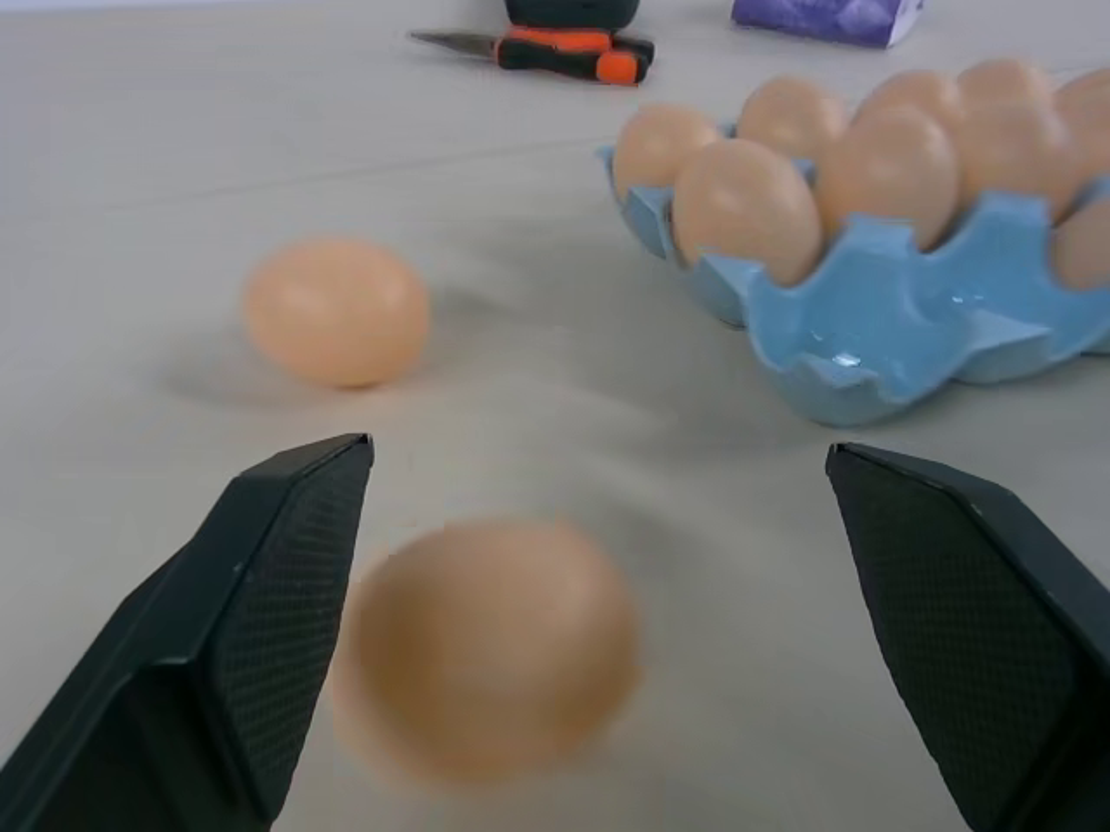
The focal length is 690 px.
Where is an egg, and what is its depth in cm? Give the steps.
Location: (661, 137)
Endpoints: (616, 184), (693, 110)
Size in the image = √((693 - 616)² + (184 - 110)²) = 107 px
True size ≈ 3.5 cm
Depth = focal length × true size / size in the image = 690 × 3.5 / 107 = 22.6 cm
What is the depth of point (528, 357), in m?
0.21
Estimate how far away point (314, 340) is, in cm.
17.5
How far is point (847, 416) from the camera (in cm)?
18.1
